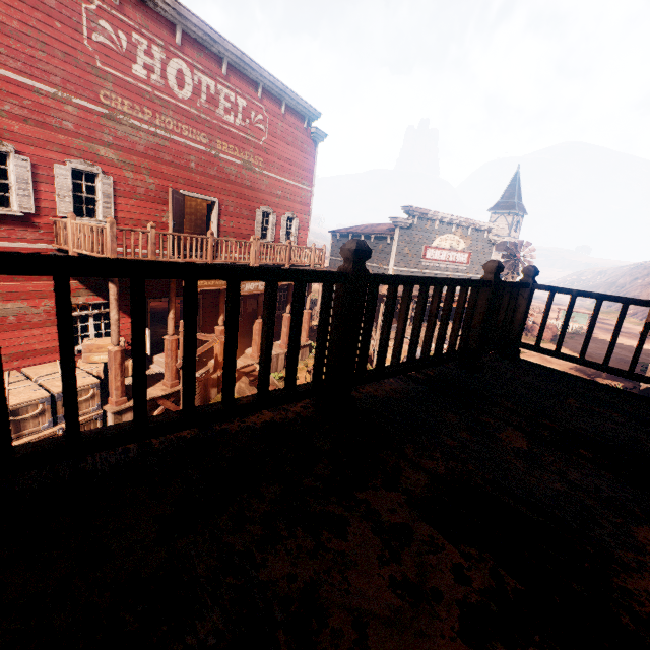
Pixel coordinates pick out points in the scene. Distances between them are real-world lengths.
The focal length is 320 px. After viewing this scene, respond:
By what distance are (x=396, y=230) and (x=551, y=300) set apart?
1778 centimetres

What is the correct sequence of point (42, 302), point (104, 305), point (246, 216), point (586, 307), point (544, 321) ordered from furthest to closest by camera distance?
1. point (586, 307)
2. point (246, 216)
3. point (104, 305)
4. point (42, 302)
5. point (544, 321)

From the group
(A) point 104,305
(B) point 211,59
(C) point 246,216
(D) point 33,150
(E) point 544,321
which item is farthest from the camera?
(C) point 246,216

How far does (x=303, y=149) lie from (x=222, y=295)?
10758 millimetres

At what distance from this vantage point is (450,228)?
22562 millimetres

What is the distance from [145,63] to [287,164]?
762cm

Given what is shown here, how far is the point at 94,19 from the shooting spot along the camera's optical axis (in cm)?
895

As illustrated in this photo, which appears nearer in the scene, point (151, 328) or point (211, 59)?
point (211, 59)

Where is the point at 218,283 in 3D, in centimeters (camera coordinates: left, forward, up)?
(345, 1058, 134)

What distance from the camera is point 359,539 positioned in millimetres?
1240

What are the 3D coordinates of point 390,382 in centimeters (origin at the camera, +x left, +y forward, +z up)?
(-57, 282, -50)

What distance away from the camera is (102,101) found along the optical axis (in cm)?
949

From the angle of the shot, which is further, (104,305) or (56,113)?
(104,305)

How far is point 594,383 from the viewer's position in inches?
135

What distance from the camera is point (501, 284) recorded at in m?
3.28

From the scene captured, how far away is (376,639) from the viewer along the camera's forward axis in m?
0.92

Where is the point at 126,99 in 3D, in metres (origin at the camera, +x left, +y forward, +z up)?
(6.12, 10.02, 6.96)

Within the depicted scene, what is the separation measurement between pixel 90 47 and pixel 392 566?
13.4 m

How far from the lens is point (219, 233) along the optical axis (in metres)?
14.1

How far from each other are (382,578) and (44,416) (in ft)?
31.6

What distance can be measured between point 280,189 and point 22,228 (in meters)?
11.0

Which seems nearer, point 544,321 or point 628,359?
point 544,321

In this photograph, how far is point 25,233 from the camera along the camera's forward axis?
870 centimetres
